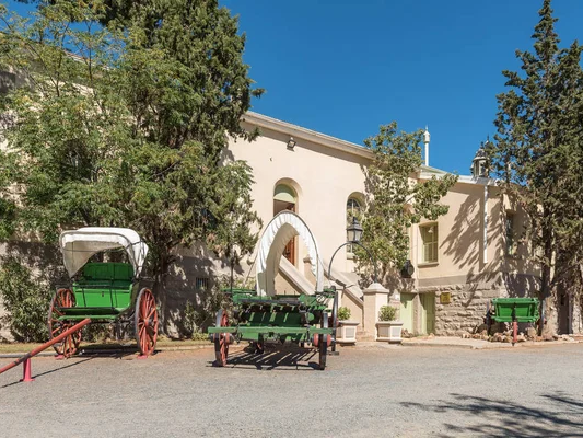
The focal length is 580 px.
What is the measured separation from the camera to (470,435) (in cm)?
521

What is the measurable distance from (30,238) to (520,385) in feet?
37.6

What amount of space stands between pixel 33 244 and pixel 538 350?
12893 millimetres

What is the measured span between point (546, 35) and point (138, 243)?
1487 cm

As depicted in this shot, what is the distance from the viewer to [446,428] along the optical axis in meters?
5.43

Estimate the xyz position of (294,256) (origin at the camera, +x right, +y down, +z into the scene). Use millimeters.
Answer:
(111, 1305, 19900)

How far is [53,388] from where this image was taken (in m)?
7.40

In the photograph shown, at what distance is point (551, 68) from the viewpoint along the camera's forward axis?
1850 centimetres

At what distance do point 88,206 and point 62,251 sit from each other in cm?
188

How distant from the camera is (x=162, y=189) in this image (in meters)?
13.0

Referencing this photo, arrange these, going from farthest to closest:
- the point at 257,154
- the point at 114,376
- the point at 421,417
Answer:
the point at 257,154
the point at 114,376
the point at 421,417

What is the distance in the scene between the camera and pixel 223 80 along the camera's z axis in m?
14.8

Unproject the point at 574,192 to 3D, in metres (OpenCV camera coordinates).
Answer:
(8.69, -0.82, 17.87)

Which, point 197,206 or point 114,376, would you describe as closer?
point 114,376

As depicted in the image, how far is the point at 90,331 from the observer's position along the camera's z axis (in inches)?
542

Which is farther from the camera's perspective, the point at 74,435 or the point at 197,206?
the point at 197,206

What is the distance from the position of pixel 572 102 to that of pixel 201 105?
11.8m

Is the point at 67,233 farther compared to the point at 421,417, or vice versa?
the point at 67,233

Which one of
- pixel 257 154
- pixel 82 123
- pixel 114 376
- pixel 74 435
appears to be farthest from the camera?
pixel 257 154

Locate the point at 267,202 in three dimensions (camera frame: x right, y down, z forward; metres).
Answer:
(-0.79, -0.55, 18.77)

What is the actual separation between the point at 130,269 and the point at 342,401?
20.7 feet

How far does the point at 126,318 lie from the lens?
498 inches

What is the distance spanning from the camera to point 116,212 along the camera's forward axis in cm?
1253
